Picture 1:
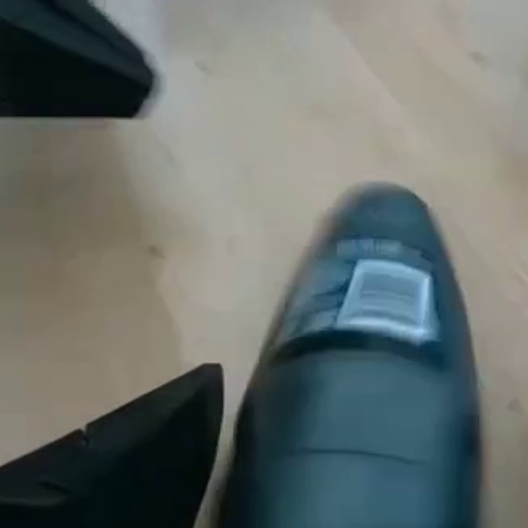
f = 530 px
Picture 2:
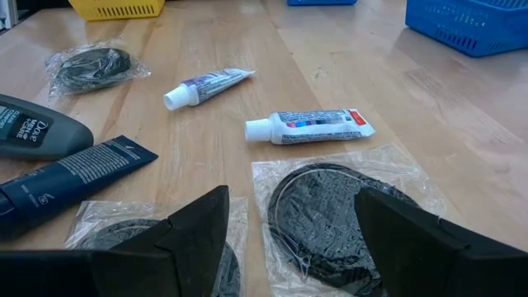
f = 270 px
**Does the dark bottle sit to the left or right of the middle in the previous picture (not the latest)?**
Right

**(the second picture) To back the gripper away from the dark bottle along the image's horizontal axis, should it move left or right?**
Right

